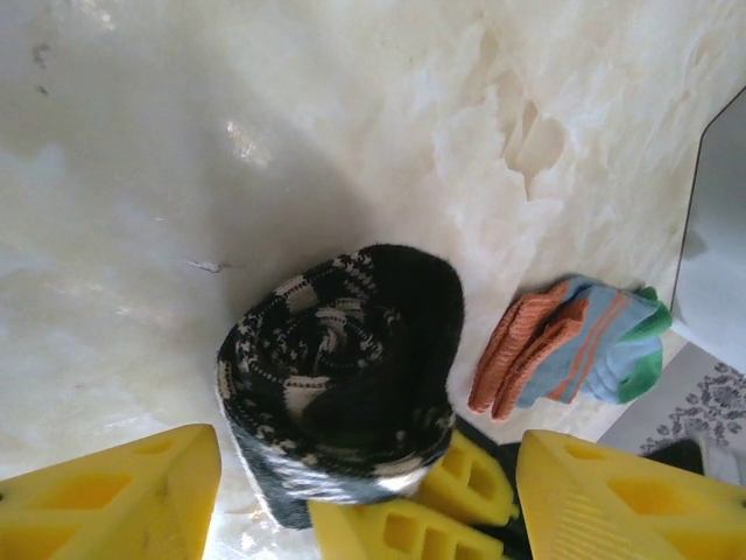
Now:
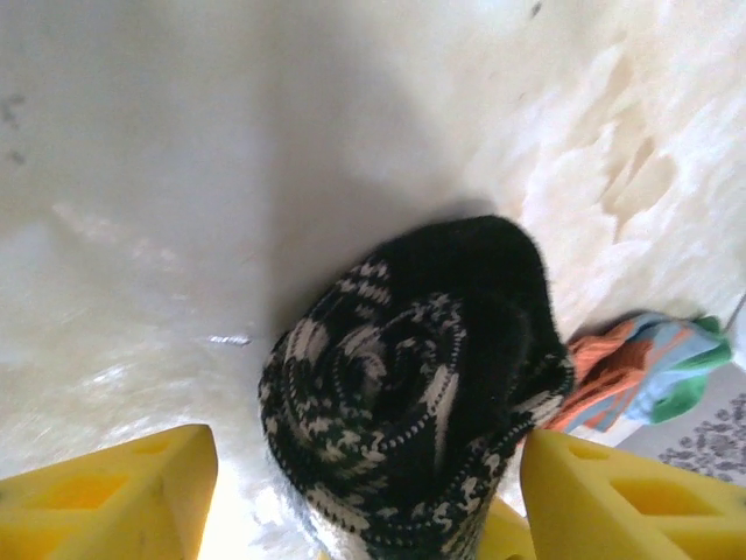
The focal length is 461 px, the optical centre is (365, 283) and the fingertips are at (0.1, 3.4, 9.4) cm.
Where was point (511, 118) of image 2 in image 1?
[406, 77]
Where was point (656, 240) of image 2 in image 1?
[567, 200]
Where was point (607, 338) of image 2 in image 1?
[545, 295]
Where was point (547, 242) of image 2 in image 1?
[464, 194]
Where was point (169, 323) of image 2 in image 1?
[153, 244]
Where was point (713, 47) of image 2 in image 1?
[561, 25]
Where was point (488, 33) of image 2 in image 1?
[372, 6]
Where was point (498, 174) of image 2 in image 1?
[405, 125]
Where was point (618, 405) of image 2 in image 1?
[576, 375]
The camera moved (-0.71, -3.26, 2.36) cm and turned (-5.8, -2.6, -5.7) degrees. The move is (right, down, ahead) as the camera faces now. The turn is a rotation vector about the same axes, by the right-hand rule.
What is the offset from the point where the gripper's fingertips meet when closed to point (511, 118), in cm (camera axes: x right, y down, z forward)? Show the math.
Match in image 1: (406, 77)
Lens distortion: small
Without the rotation = (406, 77) rotated by (5.8, 2.6, 5.7) degrees = (454, 23)
Parallax in y = 23 - 118 = -95 px
Pixels from centre = 23 - 283 = -260 px
Depth = (focal length * move down - pixels from centre * move ahead) / parallax = (461 * (-3.26) - (-260) * 2.36) / (-95) = (-1502.86 - (-613.6)) / (-95) = -889.26 / (-95) = 9.4 cm
Right of the camera = (x - centre x) * depth / focal length = (511 - 365) * 9.4 / 461 = 3.0 cm
Down from the camera = (y - centre y) * depth / focal length = (118 - 283) * 9.4 / 461 = -3.4 cm
Offset = (right, down, depth) - fingertips = (3.0, -3.4, 9.4) - (0.1, 3.4, 9.4) = (2.9, -6.8, 0.0) cm
Between the fingers? no
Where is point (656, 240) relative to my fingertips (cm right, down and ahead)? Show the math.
Match in image 1: (567, 200)
Lens distortion: small
Without the rotation = (567, 200) rotated by (5.8, 2.6, 5.7) degrees = (607, 171)
Parallax in y = 171 - 240 = -69 px
Pixels from centre = 171 - 283 = -112 px
Depth = (focal length * move down - pixels from centre * move ahead) / parallax = (461 * (-3.26) - (-112) * 2.36) / (-69) = (-1502.86 - (-264.32)) / (-69) = -1238.54 / (-69) = 17.9 cm
Right of the camera = (x - centre x) * depth / focal length = (656 - 365) * 17.9 / 461 = 11.3 cm
Down from the camera = (y - centre y) * depth / focal length = (240 - 283) * 17.9 / 461 = -1.7 cm
Offset = (right, down, depth) - fingertips = (11.3, -1.7, 17.9) - (0.1, 3.4, 9.4) = (11.2, -5.1, 8.5) cm
Between the fingers? no
